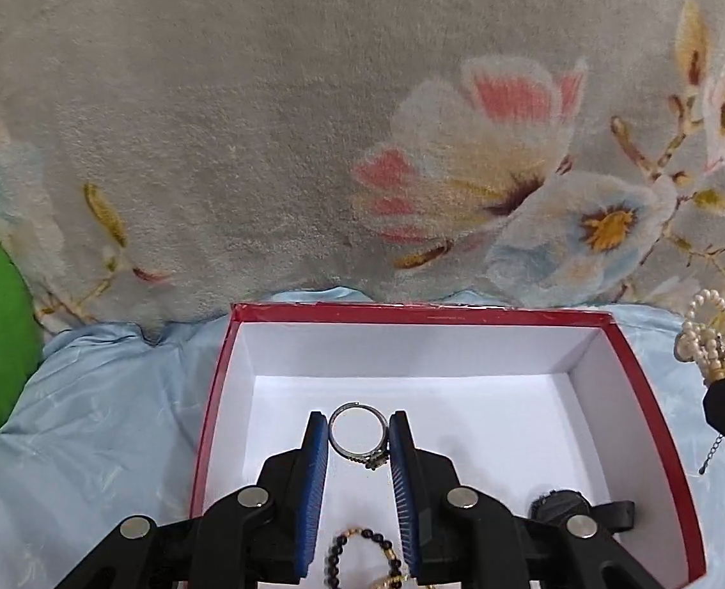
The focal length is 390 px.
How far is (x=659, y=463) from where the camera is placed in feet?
0.72

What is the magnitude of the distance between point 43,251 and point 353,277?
0.33 metres

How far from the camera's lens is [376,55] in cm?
22.0

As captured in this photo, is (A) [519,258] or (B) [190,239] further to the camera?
(A) [519,258]

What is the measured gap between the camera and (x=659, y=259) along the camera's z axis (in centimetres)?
38.7

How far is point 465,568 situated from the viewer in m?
0.06

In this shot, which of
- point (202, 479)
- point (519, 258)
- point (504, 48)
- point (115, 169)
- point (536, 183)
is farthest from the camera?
point (519, 258)

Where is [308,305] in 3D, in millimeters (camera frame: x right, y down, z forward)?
(-40, 8, 289)

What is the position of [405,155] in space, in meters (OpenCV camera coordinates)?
(0.032, -0.104, 0.281)

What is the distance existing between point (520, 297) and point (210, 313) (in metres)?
0.34

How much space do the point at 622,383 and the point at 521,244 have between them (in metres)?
0.16

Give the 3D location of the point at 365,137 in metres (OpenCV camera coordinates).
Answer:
(0.002, -0.113, 0.268)

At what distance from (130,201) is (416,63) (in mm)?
244

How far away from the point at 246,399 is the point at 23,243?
29.5 centimetres

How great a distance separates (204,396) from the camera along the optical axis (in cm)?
32.0

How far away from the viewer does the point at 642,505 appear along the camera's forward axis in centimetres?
22.2

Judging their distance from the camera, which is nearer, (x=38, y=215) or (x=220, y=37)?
(x=220, y=37)

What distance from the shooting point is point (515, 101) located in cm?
24.5

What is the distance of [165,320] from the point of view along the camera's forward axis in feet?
1.27

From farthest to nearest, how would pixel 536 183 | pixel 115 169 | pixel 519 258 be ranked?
pixel 519 258
pixel 536 183
pixel 115 169

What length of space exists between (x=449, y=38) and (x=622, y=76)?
0.15m

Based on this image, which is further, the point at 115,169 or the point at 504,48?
the point at 115,169

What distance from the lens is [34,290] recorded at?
0.34m
